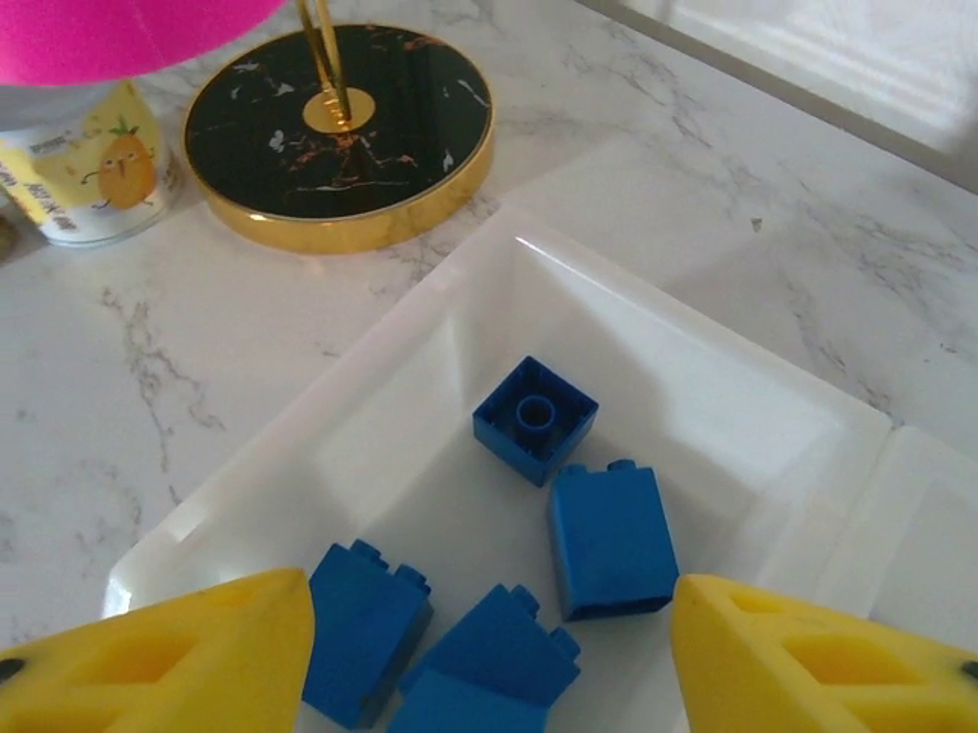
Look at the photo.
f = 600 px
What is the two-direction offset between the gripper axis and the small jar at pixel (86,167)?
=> 17.3 cm to the left and 4.5 cm up.
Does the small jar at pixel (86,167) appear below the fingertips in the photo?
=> No.
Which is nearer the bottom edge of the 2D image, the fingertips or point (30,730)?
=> Point (30,730).
